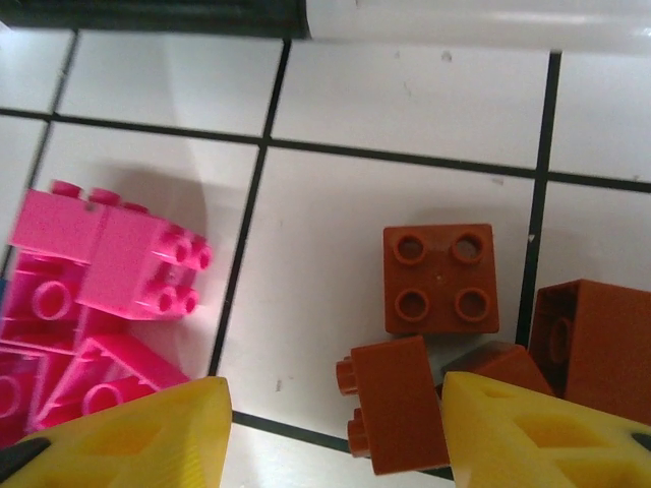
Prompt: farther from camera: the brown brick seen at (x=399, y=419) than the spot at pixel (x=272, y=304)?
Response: No

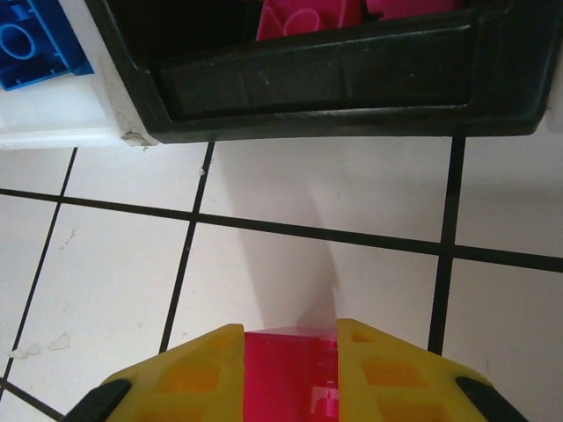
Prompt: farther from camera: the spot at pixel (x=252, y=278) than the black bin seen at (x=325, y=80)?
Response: Yes

